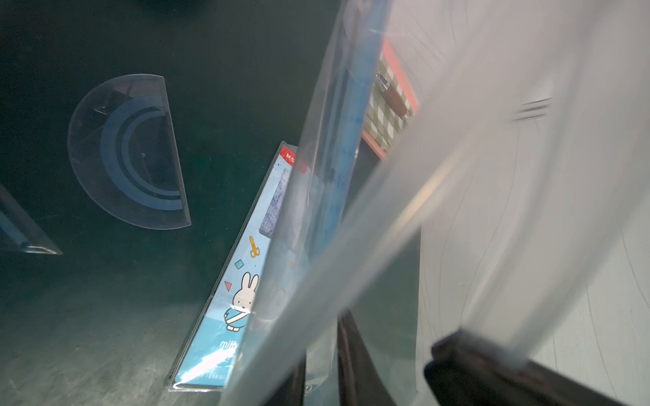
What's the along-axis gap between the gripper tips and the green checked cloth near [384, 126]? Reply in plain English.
About 39.0 cm along the axis.
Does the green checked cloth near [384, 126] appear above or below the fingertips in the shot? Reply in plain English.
The green checked cloth near [384, 126] appears above the fingertips in the shot.
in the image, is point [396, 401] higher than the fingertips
No.
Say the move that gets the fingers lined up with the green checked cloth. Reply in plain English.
The offset is 12.4 cm right and 0.2 cm up.
